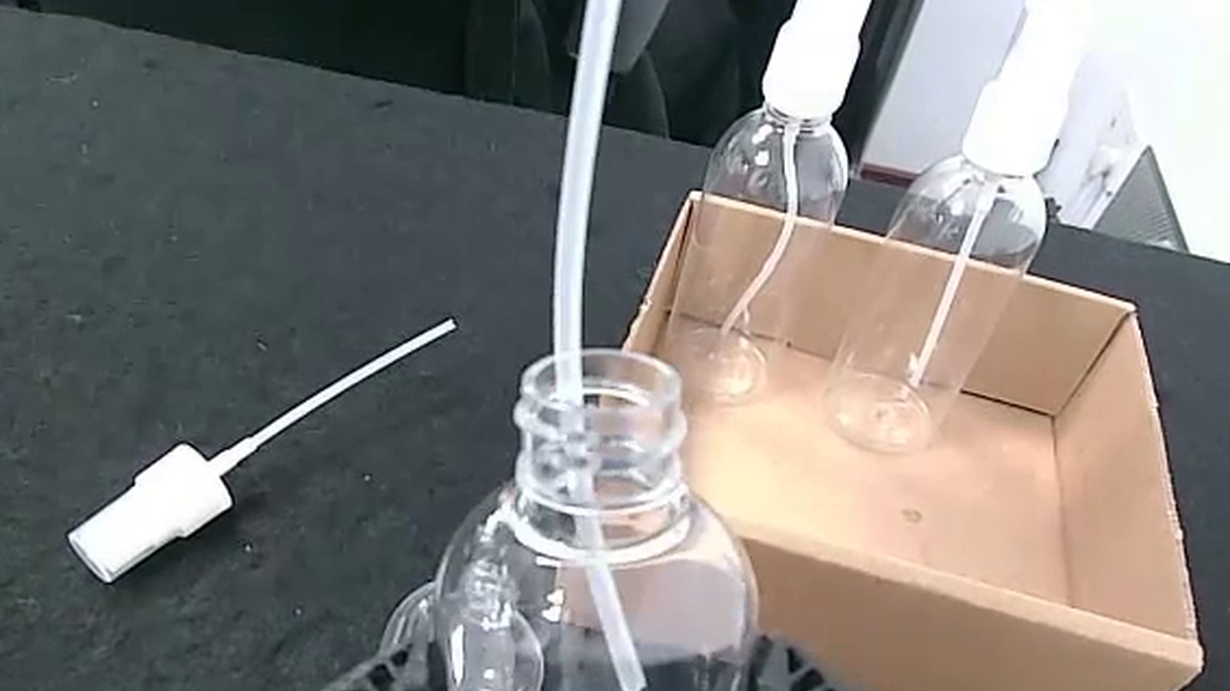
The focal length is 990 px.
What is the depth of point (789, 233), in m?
0.319
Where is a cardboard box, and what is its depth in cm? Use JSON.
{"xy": [1050, 461], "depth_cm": 32.2}
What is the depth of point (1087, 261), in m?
0.403
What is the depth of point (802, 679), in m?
0.118
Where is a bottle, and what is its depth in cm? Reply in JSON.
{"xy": [929, 313], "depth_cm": 31.1}
